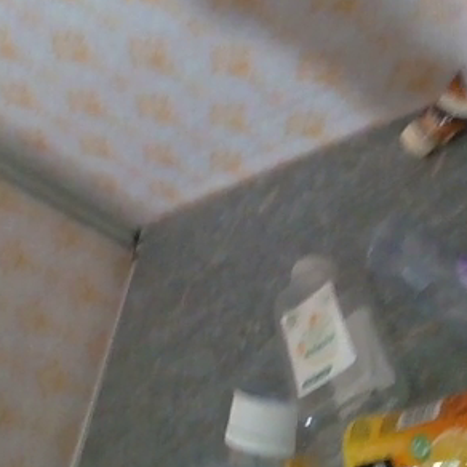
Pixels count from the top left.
### 6 centimetres: is the white cap at (259, 424) wider than that?
No.

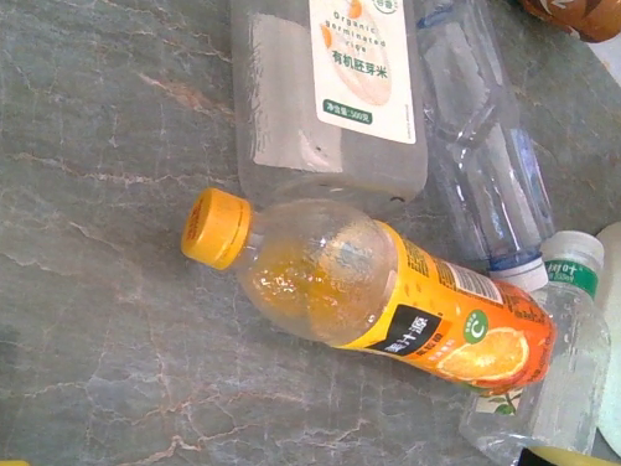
### 8.5 centimetres: is the orange juice bottle wider than that?
No.

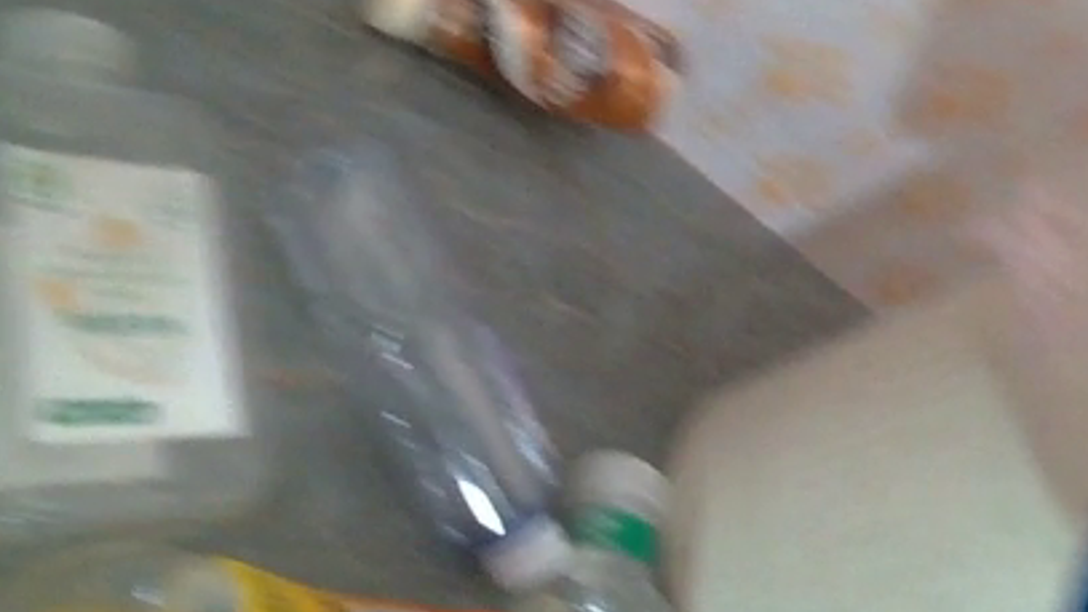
### 10 centimetres: is the white label at (121, 303) wider than that?
No.

